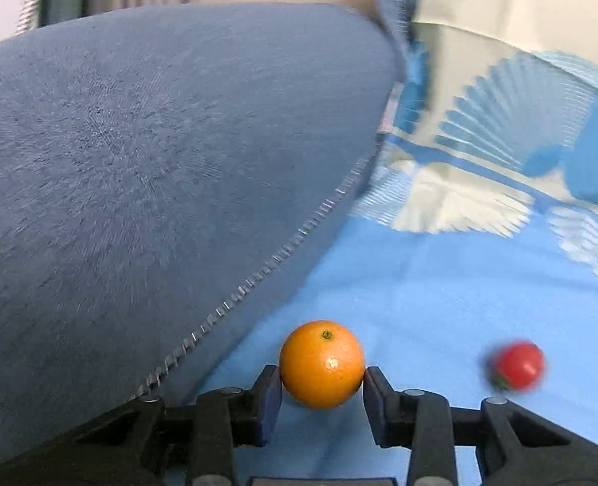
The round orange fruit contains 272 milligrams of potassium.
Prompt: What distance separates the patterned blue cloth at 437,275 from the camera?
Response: 240mm

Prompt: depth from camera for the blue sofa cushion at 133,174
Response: 122mm

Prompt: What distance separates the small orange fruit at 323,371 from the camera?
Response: 137mm

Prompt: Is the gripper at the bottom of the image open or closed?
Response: The gripper is open, with its jaws apart.

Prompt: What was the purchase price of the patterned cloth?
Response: Cannot be determined from the photo.

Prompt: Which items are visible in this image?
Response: Orange fruit, small red fruit, blue-grey upholstery, patterned cloth, black gripper.

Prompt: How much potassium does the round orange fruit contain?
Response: 272 milligrams.

